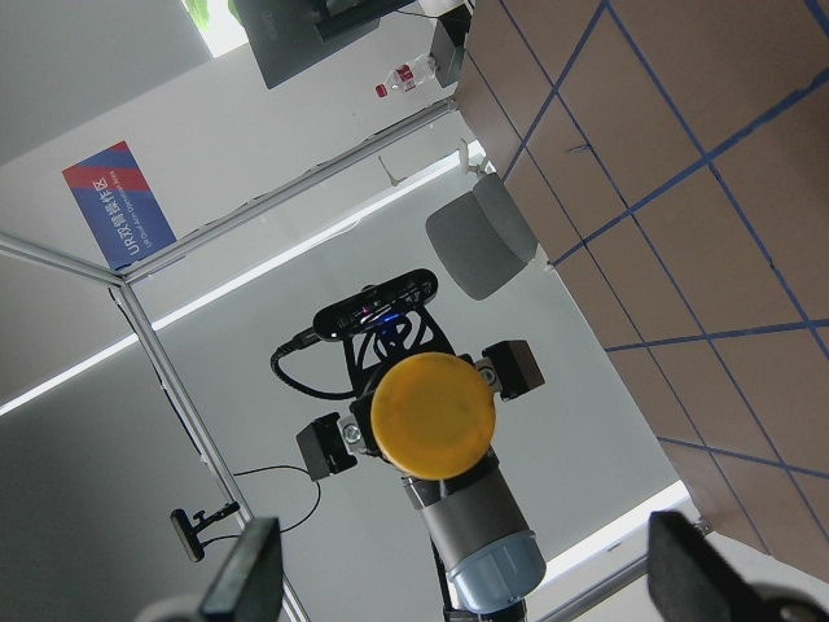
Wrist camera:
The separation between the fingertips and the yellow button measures 4.1cm.
